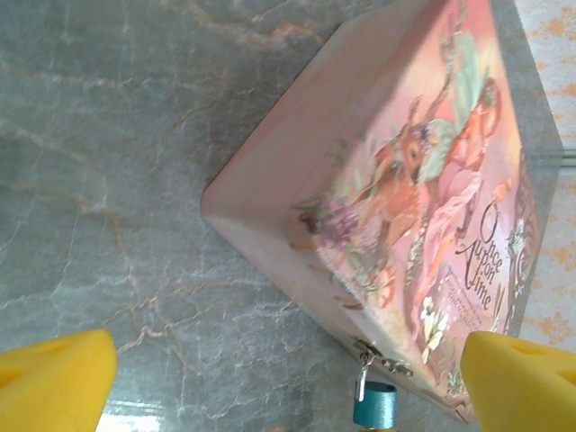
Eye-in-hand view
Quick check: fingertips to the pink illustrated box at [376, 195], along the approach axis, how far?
6.5 cm

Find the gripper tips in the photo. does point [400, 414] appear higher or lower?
Lower

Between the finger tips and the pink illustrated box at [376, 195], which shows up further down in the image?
The finger tips

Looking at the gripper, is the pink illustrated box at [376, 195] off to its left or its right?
Right

